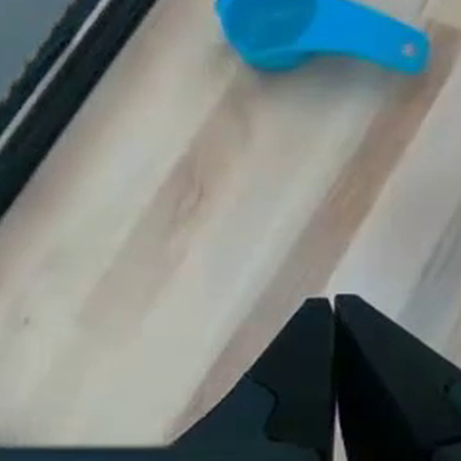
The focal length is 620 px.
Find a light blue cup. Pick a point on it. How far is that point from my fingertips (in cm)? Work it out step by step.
Where the fingertips would meet: pixel (330, 324), depth: about 11.0 cm
Light blue cup: pixel (291, 20), depth: about 42.0 cm
Ahead = object depth - fingertip depth = 42.0 - 11.0 = 31.0 cm
Right of the fingertips: about 0.2 cm
Down from the fingertips: about -15.1 cm
Total distance = sqrt(ahead^2 + right^2 + down^2) = sqrt(31.0^2 + 0.2^2 + (-15.1)^2) = 34.5 cm
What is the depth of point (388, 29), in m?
0.382
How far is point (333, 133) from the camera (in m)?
0.397
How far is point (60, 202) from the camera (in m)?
0.427
